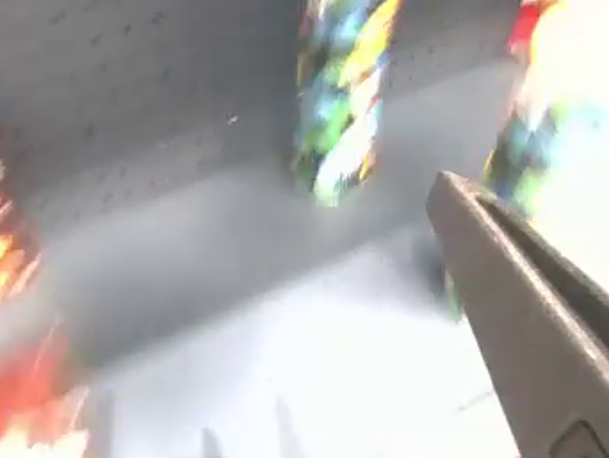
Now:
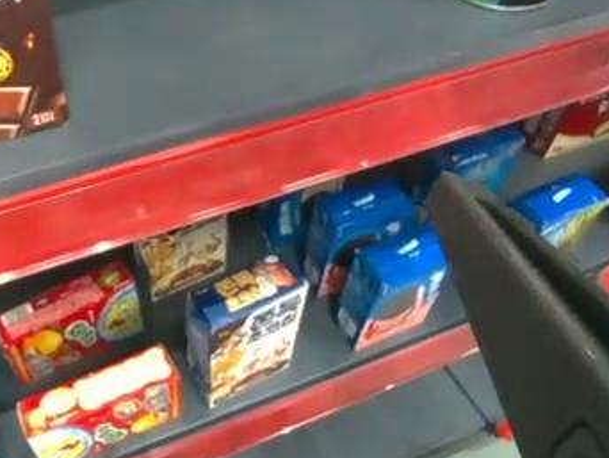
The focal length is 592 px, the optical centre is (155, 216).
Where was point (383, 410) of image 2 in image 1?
out of view
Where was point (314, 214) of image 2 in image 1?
hidden
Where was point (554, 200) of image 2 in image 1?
hidden
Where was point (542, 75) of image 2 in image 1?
hidden
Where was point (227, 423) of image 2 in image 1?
out of view
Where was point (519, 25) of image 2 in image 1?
hidden
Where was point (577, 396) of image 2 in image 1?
on the gripper
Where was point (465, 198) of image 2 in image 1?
on the gripper
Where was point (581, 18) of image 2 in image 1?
hidden
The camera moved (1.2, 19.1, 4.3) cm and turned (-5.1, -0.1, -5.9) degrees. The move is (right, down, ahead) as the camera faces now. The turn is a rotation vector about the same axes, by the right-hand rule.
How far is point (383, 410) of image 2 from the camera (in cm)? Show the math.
In image 1: out of view, so can't triangulate
Depth by eye ≈ 93.8 cm
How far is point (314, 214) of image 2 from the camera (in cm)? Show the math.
In image 1: hidden, so can't triangulate
Depth by eye ≈ 64.6 cm
